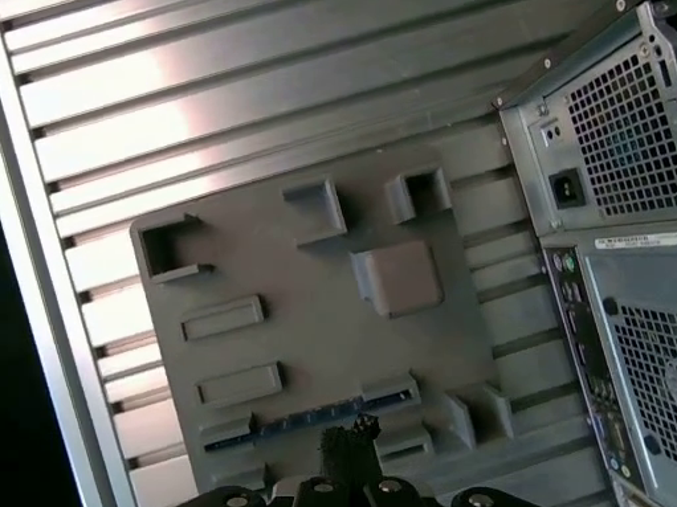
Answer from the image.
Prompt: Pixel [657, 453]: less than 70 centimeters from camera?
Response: yes

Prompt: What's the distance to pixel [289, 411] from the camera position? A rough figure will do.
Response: 36 centimeters or so.

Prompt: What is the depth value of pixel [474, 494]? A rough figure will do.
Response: Pixel [474, 494] sits about 11 centimeters away.

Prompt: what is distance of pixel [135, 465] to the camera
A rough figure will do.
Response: Estimated at 36 centimeters.

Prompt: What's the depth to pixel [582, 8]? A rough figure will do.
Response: It's roughly 38 centimeters from the lens.

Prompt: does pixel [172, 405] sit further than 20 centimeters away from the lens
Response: yes

